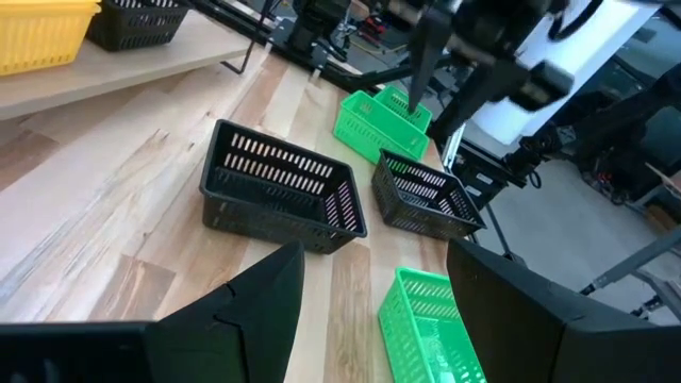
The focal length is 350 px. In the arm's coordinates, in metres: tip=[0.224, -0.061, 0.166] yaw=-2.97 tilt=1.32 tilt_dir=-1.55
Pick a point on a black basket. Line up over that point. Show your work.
Black basket: pixel (280, 192)
Where the gripper would land: below the image
Error right in the image: about 0.004 m
Error up in the image: about 0.243 m
Image right, in the arm's axes = (cos(yaw), sin(yaw)) = (cos(-2.97), sin(-2.97)) = (-0.985, -0.171)
Image up, in the arm's axes = (-sin(yaw), cos(yaw)) = (0.171, -0.985)
Move = error right * image right + error up * image up = 0.004 * (-0.985, -0.171) + 0.243 * (0.171, -0.985) = (0.038, -0.240) m
Target = tip + move = (0.224, -0.061) + (0.038, -0.240) = (0.262, -0.301) m
Length of the move = sqrt(0.038^2 + (-0.240)^2) = 0.243 m
Already lined up (within 0.02 m)? 0.243 >= 0.02, so no
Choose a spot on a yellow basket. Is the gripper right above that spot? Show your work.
Yellow basket: pixel (44, 25)
Where the gripper would land: below the image
Error right in the image: about -0.216 m
Error up in the image: about 0.197 m
Image right, in the arm's axes = (cos(yaw), sin(yaw)) = (cos(-2.97), sin(-2.97)) = (-0.985, -0.171)
Image up, in the arm's axes = (-sin(yaw), cos(yaw)) = (0.171, -0.985)
Move = error right * image right + error up * image up = -0.216 * (-0.985, -0.171) + 0.197 * (0.171, -0.985) = (0.246, -0.157) m
Target = tip + move = (0.224, -0.061) + (0.246, -0.157) = (0.470, -0.218) m
Length of the move = sqrt(0.246^2 + (-0.157)^2) = 0.292 m
Lined up (within 0.02 m)? 0.292 >= 0.02, so no
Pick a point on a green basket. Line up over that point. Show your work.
Green basket: pixel (372, 128)
Where the gripper would land: below the image
Error right in the image: about 0.106 m
Error up in the image: about 0.417 m
Image right, in the arm's axes = (cos(yaw), sin(yaw)) = (cos(-2.97), sin(-2.97)) = (-0.985, -0.171)
Image up, in the arm's axes = (-sin(yaw), cos(yaw)) = (0.171, -0.985)
Move = error right * image right + error up * image up = 0.106 * (-0.985, -0.171) + 0.417 * (0.171, -0.985) = (-0.033, -0.429) m
Target = tip + move = (0.224, -0.061) + (-0.033, -0.429) = (0.191, -0.490) m
Length of the move = sqrt((-0.033)^2 + (-0.429)^2) = 0.430 m
Already lined up (within 0.02 m)? 0.430 >= 0.02, so no
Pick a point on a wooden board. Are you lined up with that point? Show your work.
Wooden board: pixel (102, 72)
Where the gripper would land: below the image
Error right in the image: about -0.195 m
Error up in the image: about 0.242 m
Image right, in the arm's axes = (cos(yaw), sin(yaw)) = (cos(-2.97), sin(-2.97)) = (-0.985, -0.171)
Image up, in the arm's axes = (-sin(yaw), cos(yaw)) = (0.171, -0.985)
Move = error right * image right + error up * image up = -0.195 * (-0.985, -0.171) + 0.242 * (0.171, -0.985) = (0.233, -0.205) m
Target = tip + move = (0.224, -0.061) + (0.233, -0.205) = (0.457, -0.266) m
Length of the move = sqrt(0.233^2 + (-0.205)^2) = 0.310 m
Lined up (within 0.02 m)? 0.310 >= 0.02, so no
